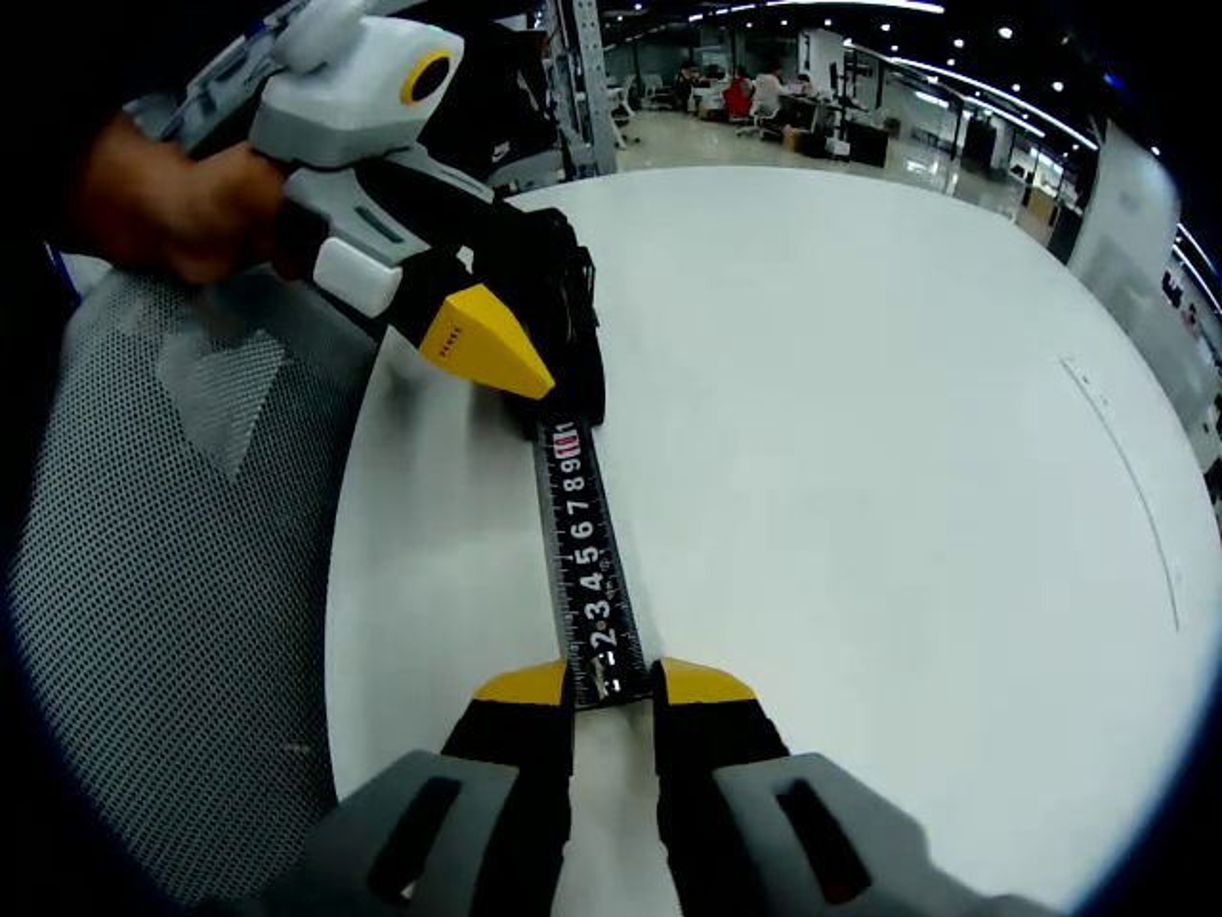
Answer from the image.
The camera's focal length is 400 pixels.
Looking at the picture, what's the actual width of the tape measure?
2.3 cm
